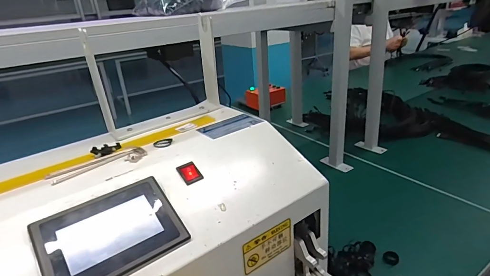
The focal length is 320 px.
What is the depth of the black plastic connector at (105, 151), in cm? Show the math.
Edge pixels: (90, 153), (121, 146)
Real size ≈ 4.6 cm
Apparent size = √((121 - 90)² + (153 - 146)²) = 32 px
Distance = focal length × real size / apparent size = 320 × 4.6 / 32 = 46.0 cm
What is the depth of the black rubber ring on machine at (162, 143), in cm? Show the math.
Edge pixels: (153, 145), (172, 140)
Real size ≈ 3.1 cm
Apparent size = √((172 - 153)² + (145 - 140)²) = 20 px
Distance = focal length × real size / apparent size = 320 × 3.1 / 20 = 49.6 cm
